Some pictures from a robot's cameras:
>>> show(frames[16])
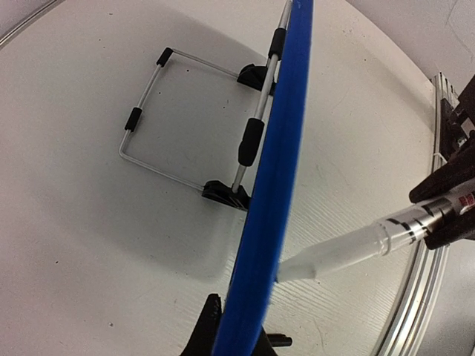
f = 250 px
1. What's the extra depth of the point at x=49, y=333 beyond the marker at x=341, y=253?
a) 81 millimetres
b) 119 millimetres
b
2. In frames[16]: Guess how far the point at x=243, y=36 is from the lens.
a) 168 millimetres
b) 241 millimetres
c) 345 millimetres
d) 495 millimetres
c
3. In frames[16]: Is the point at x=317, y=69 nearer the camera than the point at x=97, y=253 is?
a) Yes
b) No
b
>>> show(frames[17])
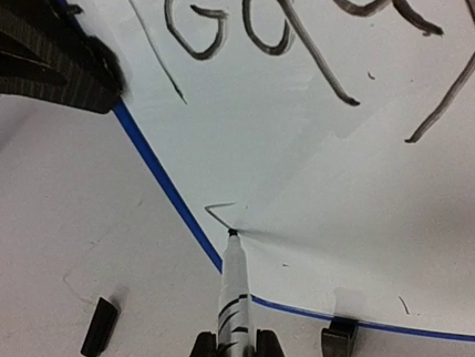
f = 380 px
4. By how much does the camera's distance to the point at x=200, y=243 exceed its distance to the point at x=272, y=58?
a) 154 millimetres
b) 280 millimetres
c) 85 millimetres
c
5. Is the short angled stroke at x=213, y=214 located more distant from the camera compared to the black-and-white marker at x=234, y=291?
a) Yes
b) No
a
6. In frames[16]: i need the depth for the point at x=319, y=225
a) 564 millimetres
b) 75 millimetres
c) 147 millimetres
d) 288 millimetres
d
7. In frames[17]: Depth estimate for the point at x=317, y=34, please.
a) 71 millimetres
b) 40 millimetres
a
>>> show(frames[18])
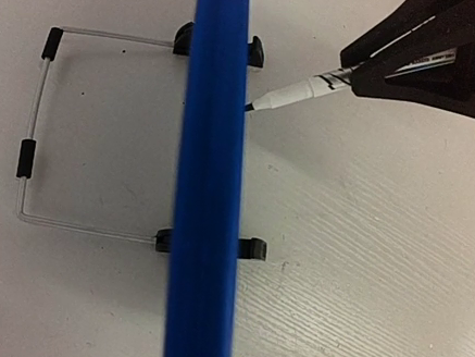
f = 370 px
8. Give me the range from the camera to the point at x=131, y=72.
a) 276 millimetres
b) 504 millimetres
a
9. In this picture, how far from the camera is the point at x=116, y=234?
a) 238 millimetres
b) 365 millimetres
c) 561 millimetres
a
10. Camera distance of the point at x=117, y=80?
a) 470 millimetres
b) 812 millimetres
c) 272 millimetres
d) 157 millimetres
c
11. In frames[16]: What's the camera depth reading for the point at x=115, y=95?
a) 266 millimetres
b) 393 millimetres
a
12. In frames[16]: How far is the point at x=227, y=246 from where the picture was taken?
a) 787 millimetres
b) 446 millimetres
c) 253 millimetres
c
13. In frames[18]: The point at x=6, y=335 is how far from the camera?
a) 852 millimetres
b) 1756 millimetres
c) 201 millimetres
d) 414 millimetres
c
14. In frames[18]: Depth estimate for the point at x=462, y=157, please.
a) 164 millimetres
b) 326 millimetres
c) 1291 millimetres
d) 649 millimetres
b
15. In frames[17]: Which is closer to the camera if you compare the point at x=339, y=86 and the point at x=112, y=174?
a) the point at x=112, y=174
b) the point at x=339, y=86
b
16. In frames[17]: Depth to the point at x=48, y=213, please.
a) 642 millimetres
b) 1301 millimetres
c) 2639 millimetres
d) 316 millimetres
d
